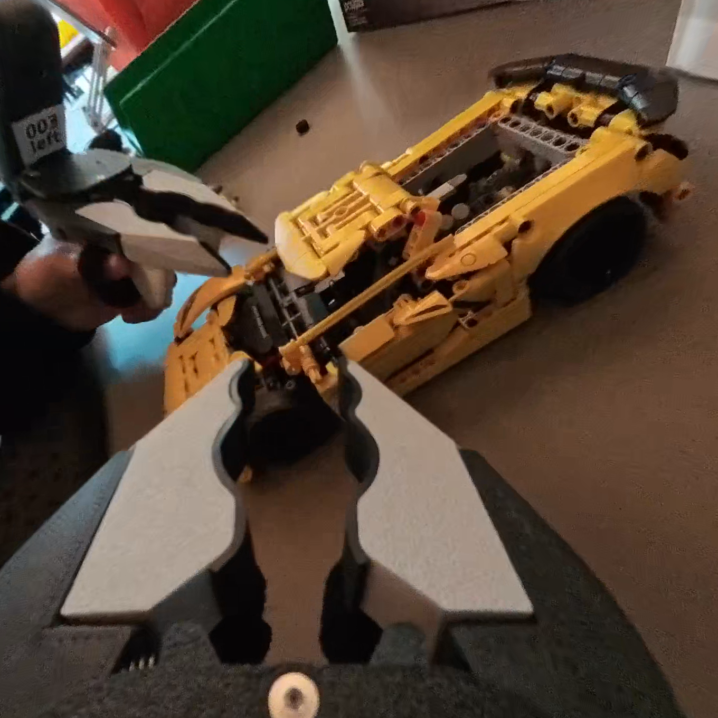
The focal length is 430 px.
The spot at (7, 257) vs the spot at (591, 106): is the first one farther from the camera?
Yes
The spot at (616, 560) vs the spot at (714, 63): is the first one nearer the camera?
Yes
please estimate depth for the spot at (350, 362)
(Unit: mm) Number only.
134
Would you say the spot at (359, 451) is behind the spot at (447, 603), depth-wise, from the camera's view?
Yes
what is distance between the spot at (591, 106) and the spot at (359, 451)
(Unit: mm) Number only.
199
